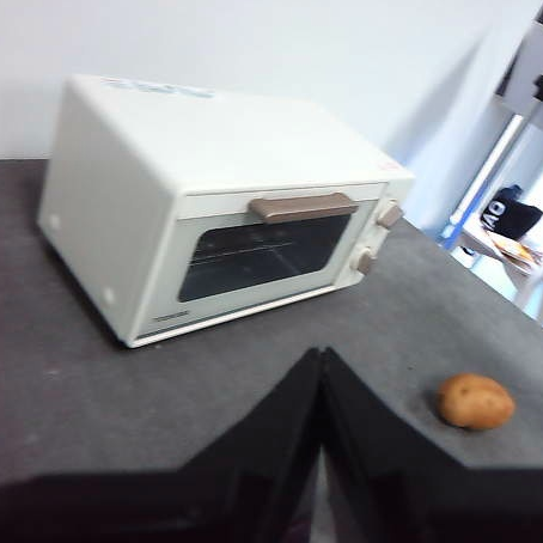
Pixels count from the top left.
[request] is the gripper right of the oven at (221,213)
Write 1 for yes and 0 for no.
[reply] 1
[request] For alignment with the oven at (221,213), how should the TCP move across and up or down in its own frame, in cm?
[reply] 8.7 centimetres left; 5.9 centimetres down
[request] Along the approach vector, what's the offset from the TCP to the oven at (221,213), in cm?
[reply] 35.1 centimetres
